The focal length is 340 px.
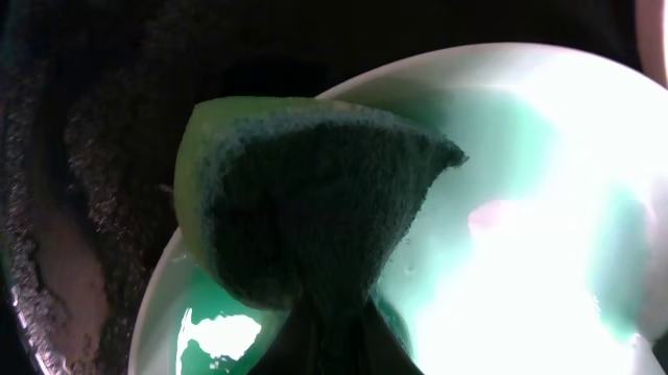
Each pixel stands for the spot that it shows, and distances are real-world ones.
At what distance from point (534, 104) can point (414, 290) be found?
0.067 metres

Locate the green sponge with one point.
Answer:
(312, 198)

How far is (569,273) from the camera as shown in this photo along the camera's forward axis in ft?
0.391

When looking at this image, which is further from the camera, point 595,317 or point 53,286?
point 595,317

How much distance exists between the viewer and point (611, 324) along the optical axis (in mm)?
128

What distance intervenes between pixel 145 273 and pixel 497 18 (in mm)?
121

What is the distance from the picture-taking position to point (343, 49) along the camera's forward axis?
8.8 cm

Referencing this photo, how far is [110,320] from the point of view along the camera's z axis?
0.097 meters

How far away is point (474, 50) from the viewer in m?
0.087

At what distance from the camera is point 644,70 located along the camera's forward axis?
10.4 cm

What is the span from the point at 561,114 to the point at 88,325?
150 mm

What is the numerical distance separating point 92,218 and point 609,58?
154mm

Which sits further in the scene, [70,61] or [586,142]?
[586,142]

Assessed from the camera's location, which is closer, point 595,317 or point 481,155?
point 481,155

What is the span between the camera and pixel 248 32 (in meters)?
0.082

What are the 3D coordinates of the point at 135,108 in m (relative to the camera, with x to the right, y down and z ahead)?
(-0.049, -0.020, 0.082)

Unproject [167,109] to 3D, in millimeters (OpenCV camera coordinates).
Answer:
(-42, -20, 84)

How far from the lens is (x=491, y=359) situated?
0.124 metres
